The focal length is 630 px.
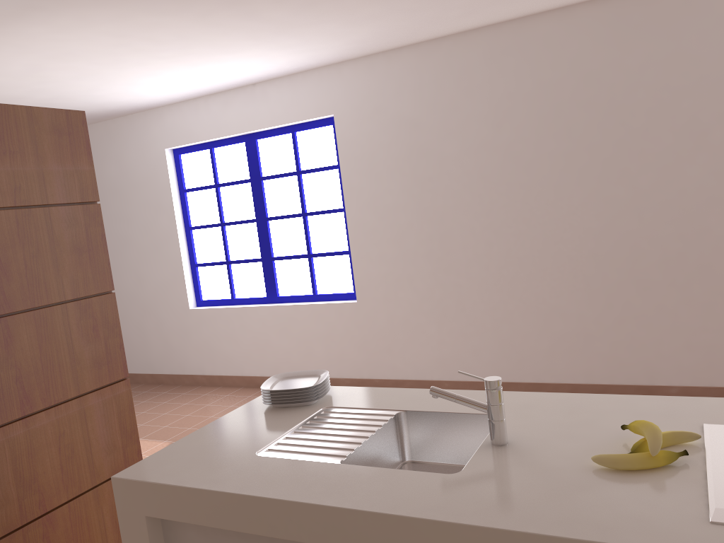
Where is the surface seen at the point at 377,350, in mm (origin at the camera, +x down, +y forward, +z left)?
(606, 4823, -122)

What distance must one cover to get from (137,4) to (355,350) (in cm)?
290

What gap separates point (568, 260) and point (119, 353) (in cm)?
278

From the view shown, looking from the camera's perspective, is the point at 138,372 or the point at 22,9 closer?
the point at 22,9

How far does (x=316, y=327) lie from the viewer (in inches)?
199

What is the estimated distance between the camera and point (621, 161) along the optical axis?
3849 mm

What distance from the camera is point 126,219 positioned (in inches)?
230

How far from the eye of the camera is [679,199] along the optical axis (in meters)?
3.73

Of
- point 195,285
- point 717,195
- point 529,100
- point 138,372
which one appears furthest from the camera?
point 138,372

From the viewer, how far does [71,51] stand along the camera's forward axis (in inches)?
139

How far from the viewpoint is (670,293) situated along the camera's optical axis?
383 cm

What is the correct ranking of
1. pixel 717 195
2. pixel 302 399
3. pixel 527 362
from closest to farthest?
pixel 302 399 < pixel 717 195 < pixel 527 362

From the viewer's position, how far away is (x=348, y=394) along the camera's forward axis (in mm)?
2196

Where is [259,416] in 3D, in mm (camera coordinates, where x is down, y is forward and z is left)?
(479, 2068, 339)

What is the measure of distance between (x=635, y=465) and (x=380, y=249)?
3407 mm

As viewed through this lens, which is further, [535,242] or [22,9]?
[535,242]

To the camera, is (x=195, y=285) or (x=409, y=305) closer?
(x=409, y=305)

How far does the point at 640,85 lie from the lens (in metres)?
3.74

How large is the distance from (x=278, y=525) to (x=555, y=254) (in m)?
3.11

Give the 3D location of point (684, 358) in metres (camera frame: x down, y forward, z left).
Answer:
(0.53, 3.85, -1.98)

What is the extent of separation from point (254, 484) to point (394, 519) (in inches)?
16.0

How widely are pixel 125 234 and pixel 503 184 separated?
359 centimetres

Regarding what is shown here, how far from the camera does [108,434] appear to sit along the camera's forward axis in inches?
108
